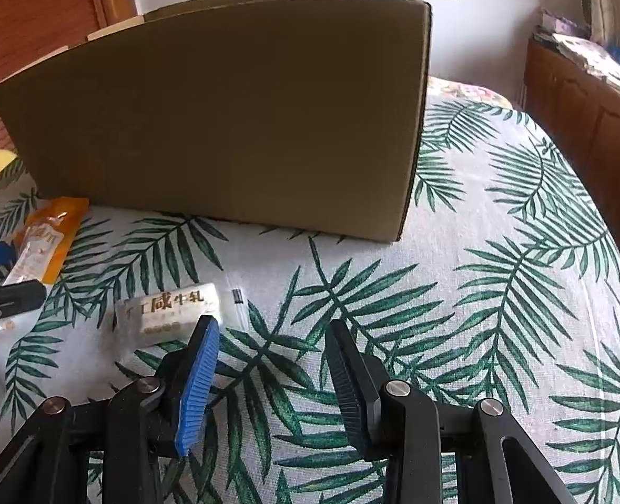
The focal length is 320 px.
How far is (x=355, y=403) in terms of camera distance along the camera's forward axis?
8.0 cm

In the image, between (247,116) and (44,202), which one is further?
(44,202)

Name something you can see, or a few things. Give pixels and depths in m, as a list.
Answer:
- small white snack packet [170,313]: 0.131 m

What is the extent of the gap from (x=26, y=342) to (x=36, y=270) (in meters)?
0.05

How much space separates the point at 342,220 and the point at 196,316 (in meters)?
0.09

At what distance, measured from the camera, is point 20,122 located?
0.502ft

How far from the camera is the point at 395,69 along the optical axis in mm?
104

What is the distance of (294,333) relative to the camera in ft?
0.46

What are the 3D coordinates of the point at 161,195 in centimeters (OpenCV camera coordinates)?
(-9.2, -3.5, 18.5)

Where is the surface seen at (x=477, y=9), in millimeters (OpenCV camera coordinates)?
(1036, -1375, 1305)

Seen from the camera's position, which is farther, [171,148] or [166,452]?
[171,148]

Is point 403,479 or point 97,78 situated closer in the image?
point 403,479

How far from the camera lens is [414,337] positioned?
0.452 ft

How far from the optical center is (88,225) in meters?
0.20

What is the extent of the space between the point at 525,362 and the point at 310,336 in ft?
0.35

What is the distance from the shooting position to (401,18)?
0.292 ft

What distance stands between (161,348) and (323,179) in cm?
11.1

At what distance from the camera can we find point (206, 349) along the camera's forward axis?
9.8cm
